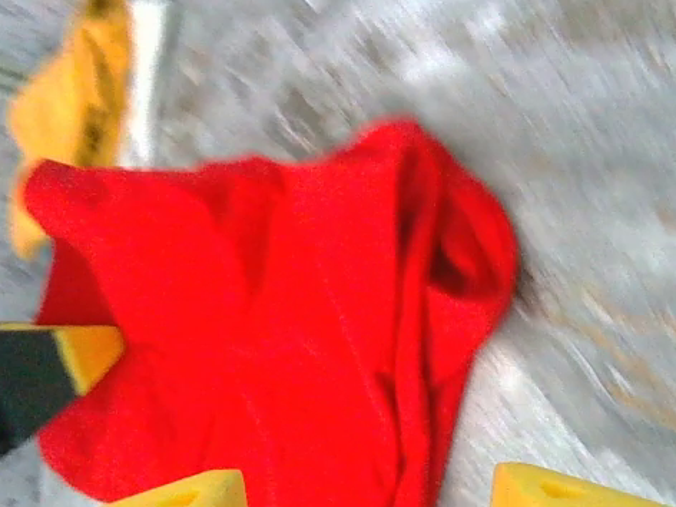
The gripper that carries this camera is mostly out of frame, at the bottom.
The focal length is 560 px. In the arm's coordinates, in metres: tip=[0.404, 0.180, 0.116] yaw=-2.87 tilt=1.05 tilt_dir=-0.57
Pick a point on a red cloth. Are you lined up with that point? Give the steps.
Red cloth: pixel (305, 310)
Where the gripper would land if lowered vertically: (634, 463)
Offset right in the image ≈ -0.129 m
Offset up in the image ≈ 0.064 m
Image right, in the arm's axes = (cos(yaw), sin(yaw)) = (cos(-2.87), sin(-2.87)) = (-0.963, -0.268)
Image up, in the arm's axes = (-sin(yaw), cos(yaw)) = (0.268, -0.963)
Move = offset right × image right + offset up × image up = -0.129 × (-0.963, -0.268) + 0.064 × (0.268, -0.963) = (0.141, -0.027) m
New position = tip + move = (0.404, 0.180) + (0.141, -0.027) = (0.545, 0.153) m
Distance to move = √(0.141² + (-0.027)²) = 0.144 m
Lined up (within 0.02 m)? 0.144 ≥ 0.02, so no
